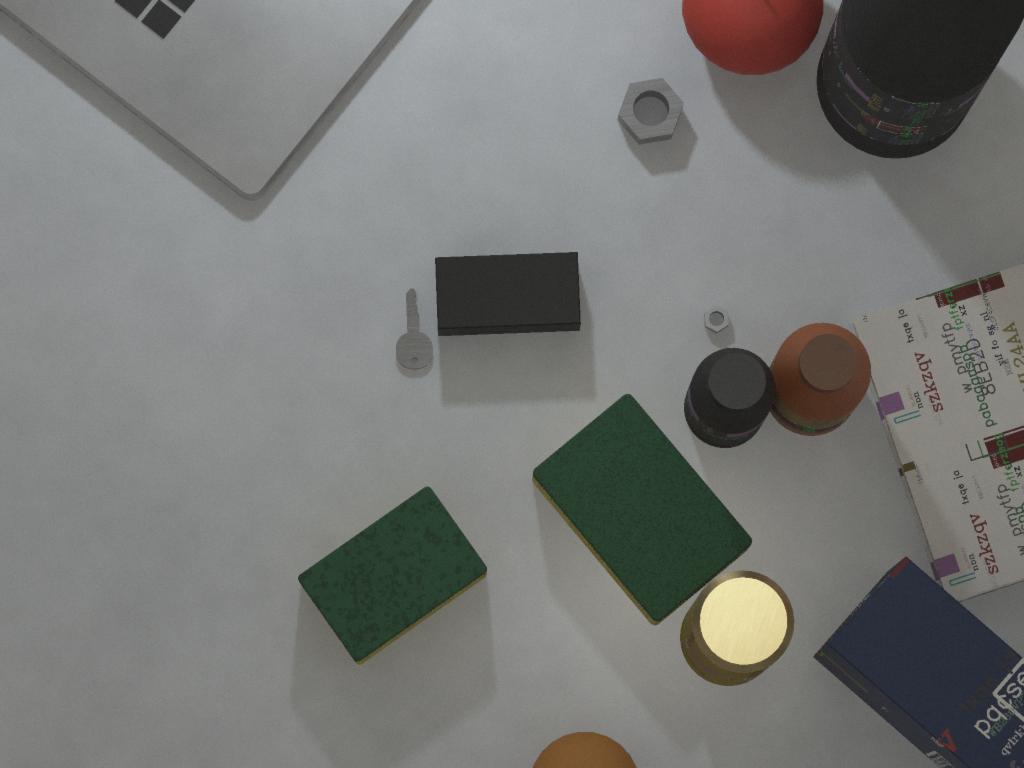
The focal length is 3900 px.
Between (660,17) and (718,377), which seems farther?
(660,17)

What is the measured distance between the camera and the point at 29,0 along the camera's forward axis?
2.180 meters

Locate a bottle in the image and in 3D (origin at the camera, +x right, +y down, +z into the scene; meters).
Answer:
(729, 397), at (0.114, 0.007, 2.051)

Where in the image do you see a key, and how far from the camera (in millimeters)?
(413,339), 2165 millimeters

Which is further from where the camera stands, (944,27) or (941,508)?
(941,508)

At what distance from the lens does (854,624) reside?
6.722ft

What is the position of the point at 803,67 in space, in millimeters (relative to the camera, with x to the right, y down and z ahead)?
(164, -178, 2190)

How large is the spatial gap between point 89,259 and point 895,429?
0.457 meters

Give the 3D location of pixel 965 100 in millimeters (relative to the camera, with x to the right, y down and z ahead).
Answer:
(239, -149, 2058)

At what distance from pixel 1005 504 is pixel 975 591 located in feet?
0.166

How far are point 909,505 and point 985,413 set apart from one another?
0.219 feet

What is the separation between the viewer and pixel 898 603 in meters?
2.050

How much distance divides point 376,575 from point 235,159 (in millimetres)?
248

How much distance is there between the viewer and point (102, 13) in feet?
7.150

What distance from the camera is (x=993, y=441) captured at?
7.024 feet

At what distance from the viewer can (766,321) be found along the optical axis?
2171mm

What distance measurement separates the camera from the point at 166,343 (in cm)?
216.7

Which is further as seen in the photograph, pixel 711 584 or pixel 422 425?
pixel 422 425

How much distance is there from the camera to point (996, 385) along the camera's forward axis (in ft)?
7.037
